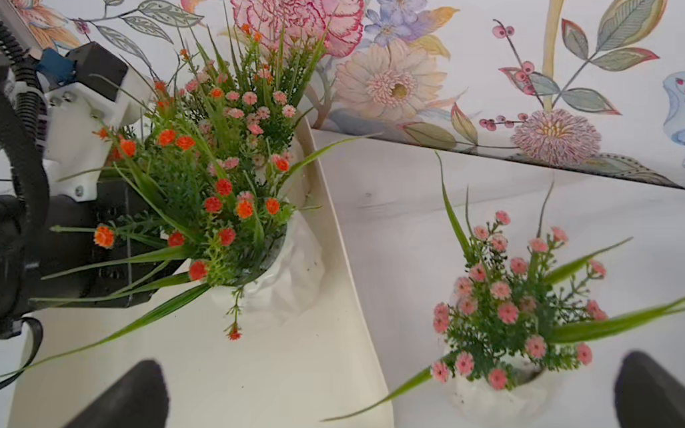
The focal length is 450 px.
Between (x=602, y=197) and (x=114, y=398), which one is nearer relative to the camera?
(x=114, y=398)

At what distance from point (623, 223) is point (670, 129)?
9.6 cm

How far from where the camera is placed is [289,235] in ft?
1.120

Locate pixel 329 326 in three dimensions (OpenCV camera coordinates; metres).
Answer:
(-0.010, 0.091, 0.429)

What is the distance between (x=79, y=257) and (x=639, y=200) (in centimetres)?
48.0

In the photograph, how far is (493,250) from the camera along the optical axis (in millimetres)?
274

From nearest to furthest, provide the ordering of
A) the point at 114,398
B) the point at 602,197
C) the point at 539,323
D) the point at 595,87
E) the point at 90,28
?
1. the point at 114,398
2. the point at 539,323
3. the point at 595,87
4. the point at 602,197
5. the point at 90,28

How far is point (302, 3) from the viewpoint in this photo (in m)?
0.434

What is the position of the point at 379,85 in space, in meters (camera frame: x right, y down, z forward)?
(0.042, -0.135, 0.483)

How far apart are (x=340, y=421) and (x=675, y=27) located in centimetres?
40.4

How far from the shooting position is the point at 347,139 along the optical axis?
0.550 m

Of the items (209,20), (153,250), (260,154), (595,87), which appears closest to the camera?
(153,250)

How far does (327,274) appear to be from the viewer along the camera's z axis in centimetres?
44.7

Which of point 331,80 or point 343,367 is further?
point 331,80

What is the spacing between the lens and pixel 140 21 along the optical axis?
1.780ft

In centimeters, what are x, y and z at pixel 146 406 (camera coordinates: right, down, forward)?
(-3.8, 3.5, 10.0)

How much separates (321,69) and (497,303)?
0.338 meters

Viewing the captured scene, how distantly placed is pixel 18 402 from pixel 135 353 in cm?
9.0

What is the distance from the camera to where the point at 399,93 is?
48.1 cm

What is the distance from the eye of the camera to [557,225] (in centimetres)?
44.2

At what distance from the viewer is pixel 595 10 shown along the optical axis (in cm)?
33.6

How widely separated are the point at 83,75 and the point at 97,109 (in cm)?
2.1
